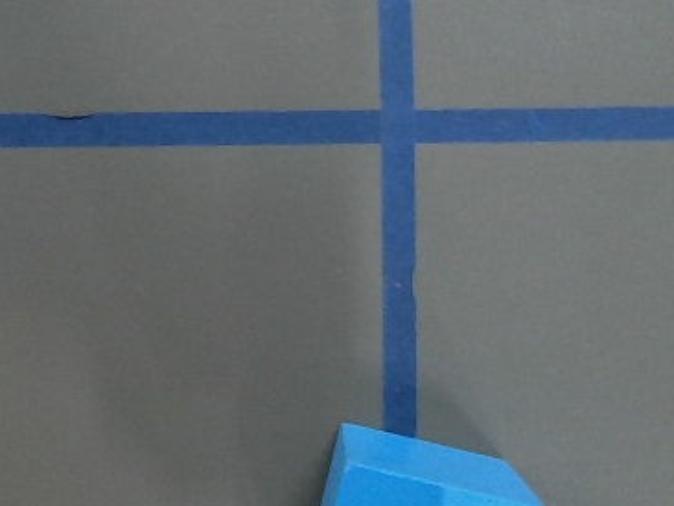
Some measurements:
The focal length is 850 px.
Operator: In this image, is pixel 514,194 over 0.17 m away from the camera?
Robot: yes
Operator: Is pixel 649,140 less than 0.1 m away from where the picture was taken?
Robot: no
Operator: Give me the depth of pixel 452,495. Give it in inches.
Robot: 8.1
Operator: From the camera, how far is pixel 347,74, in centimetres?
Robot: 25.2
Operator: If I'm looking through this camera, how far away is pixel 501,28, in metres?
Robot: 0.252
